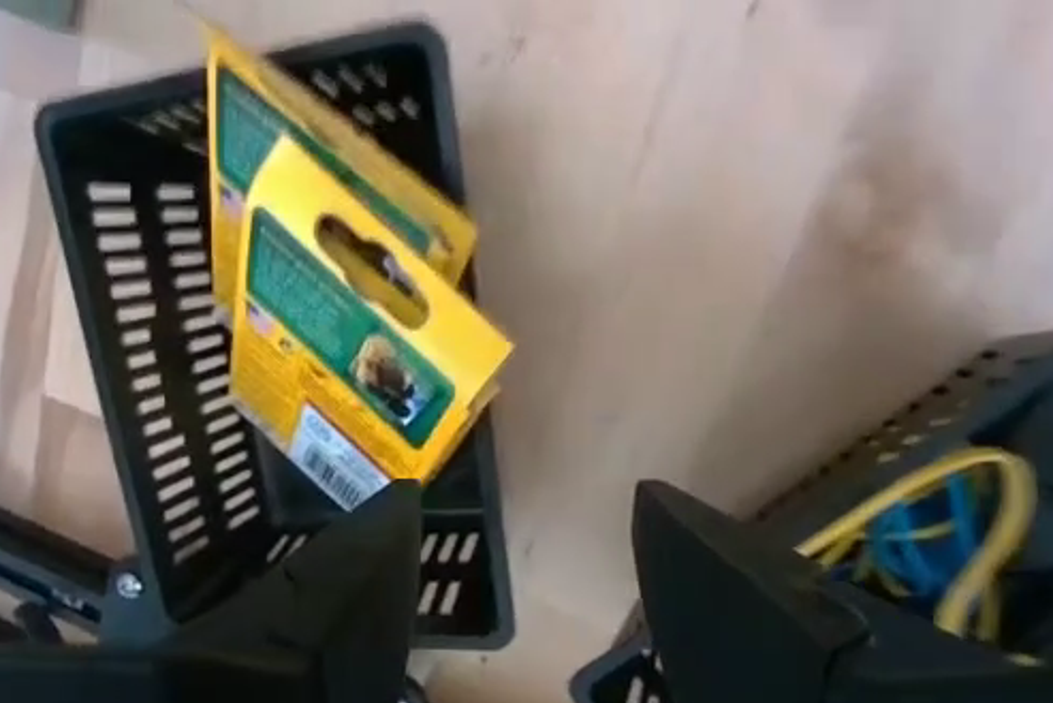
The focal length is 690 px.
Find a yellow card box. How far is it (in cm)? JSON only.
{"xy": [372, 353], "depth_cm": 16.2}
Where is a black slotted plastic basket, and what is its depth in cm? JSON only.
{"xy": [229, 509], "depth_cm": 23.3}
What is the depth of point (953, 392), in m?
0.172
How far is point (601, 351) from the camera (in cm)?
21.2
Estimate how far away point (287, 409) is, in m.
0.202
